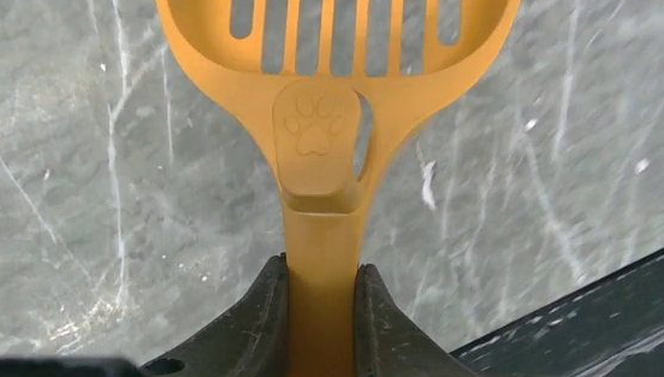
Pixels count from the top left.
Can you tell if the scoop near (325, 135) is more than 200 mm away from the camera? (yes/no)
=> No
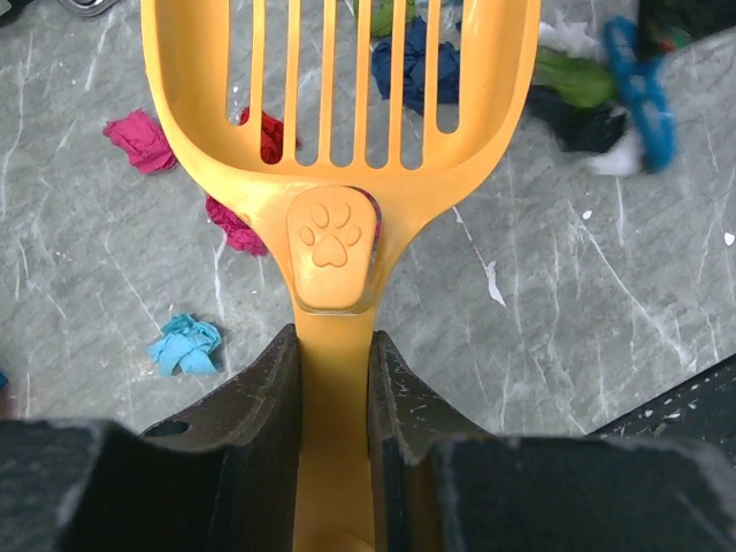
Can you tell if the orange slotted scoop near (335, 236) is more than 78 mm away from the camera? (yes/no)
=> Yes
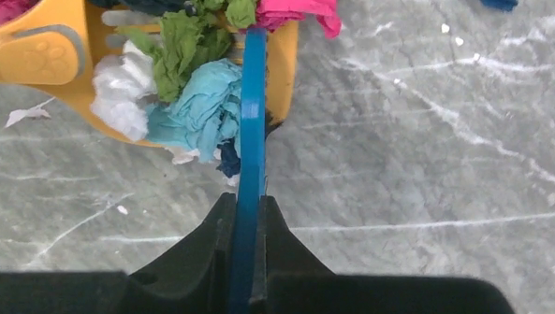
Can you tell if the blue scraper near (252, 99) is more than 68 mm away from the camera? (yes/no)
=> Yes
